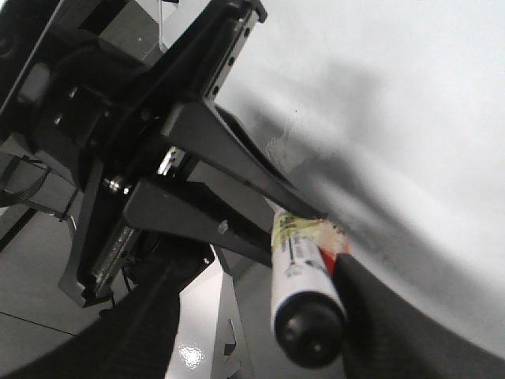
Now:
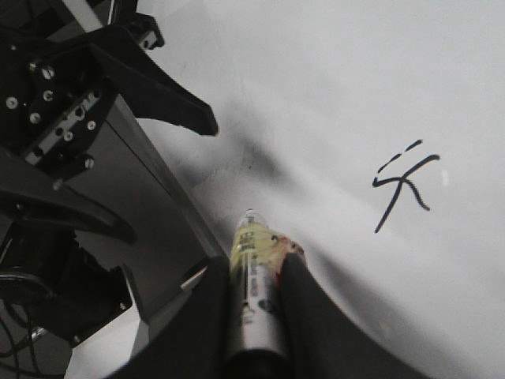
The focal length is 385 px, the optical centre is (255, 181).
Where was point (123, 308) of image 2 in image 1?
[207, 262]
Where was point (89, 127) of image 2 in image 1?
moved
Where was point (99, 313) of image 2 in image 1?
[187, 265]
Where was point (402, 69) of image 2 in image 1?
out of view
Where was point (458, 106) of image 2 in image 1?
out of view
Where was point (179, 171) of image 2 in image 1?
hidden
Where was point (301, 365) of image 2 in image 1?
on the gripper
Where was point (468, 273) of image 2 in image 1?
out of view
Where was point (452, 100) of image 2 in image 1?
out of view
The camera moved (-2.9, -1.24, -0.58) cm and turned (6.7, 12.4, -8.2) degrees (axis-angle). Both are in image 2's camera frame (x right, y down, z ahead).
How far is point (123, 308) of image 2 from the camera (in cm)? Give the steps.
Same point in image 1: (207, 262)
Lens distortion: small
Corrected for the turn = (207, 262) rotated by (-6.7, -12.4, 8.2) degrees = (100, 302)
Disparity in x = 100 - 123 = -23 px
Pixels from centre = 100 - 255 = -155 px
Depth = (focal length × move right - pixels from centre × move ahead) / disparity = (385 × (-2.9) - (-155) × (-0.58)) / (-23) = (-1116.5 - 89.9) / (-23) = -1206.4 / (-23) = 52.5 cm
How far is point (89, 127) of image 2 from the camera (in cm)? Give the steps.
Same point in image 1: it moved, so can't triangulate
Depth by eye ≈ 21.6 cm
